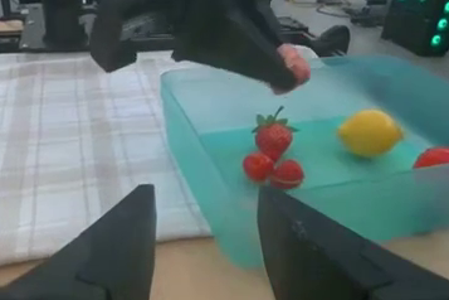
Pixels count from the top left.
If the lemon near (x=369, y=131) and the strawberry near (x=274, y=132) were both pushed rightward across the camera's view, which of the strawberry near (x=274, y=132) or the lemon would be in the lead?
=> the lemon
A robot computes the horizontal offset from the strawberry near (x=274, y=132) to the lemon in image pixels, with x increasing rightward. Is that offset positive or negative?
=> positive
